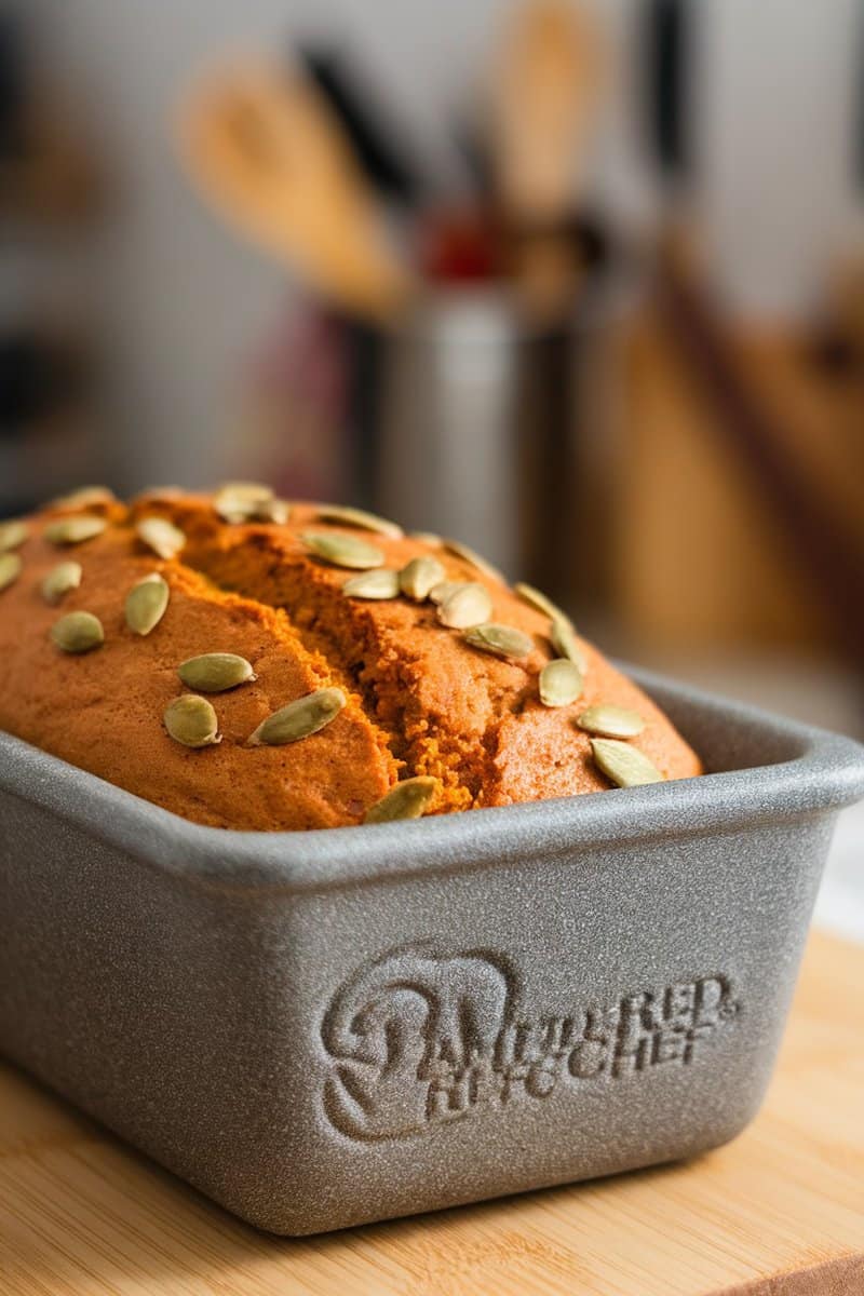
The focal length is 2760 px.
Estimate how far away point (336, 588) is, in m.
0.439
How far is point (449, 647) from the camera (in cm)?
43.0
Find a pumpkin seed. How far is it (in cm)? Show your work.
Location: (299, 718)
Edge pixels: (248, 744), (343, 694)
Apparent size = √((343 - 248)² + (744 - 694)²) = 107 px
Physical size ≈ 1.6 cm
Depth = focal length · physical size / apparent size = 2760 · 1.6 / 107 = 41.3 cm
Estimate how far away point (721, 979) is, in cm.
41.7
